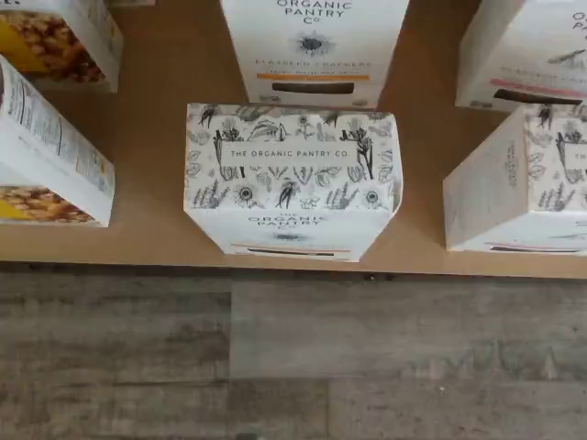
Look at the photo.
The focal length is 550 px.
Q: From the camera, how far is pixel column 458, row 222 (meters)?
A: 0.454 m
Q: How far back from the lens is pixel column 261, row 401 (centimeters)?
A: 53.4 cm
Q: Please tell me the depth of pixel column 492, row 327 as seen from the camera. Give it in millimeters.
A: 549 mm
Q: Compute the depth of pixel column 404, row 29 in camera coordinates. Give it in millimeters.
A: 540 mm
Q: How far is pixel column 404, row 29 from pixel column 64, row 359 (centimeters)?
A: 46.0 cm
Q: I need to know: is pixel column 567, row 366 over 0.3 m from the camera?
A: yes
